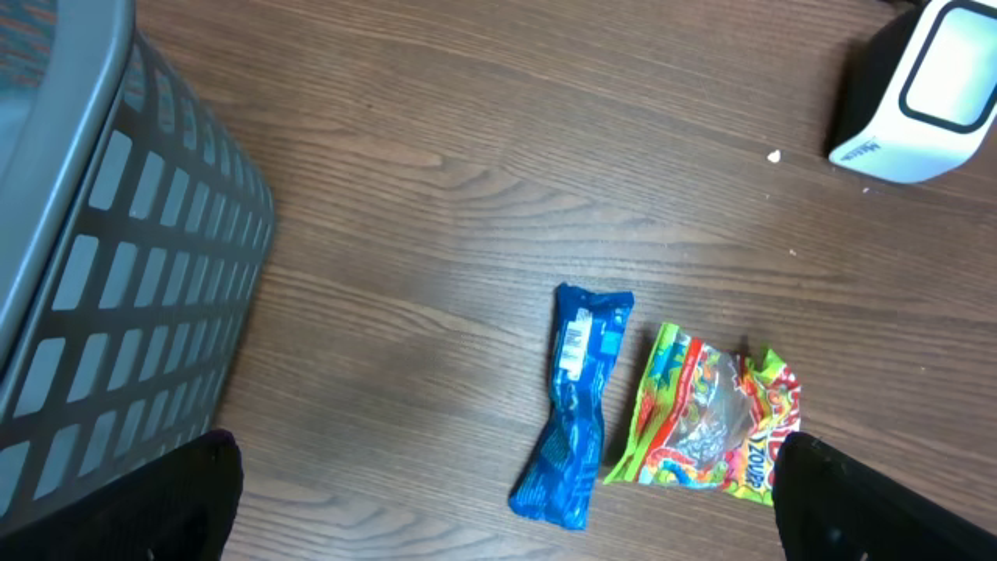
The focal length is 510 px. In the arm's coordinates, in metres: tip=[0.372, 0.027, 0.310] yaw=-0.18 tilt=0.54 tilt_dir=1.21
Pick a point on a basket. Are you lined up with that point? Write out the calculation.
Basket: pixel (109, 265)
Spot straight below the gripper: (458, 350)
Error right in the image ≈ -0.139 m
Error up in the image ≈ 0.046 m
Image right, in the arm's axes = (cos(yaw), sin(yaw)) = (cos(-0.18), sin(-0.18)) = (0.984, -0.179)
Image up, in the arm's axes = (-sin(yaw), cos(yaw)) = (0.179, 0.984)
Move = error right × image right + error up × image up = -0.139 × (0.984, -0.179) + 0.046 × (0.179, 0.984) = (-0.129, 0.070) m
New position = tip + move = (0.372, 0.027) + (-0.129, 0.070) = (0.243, 0.097) m
Length of the move = √((-0.129)² + 0.070²) = 0.147 m
Lined up (within 0.02 m)? 0.147 ≥ 0.02, so no
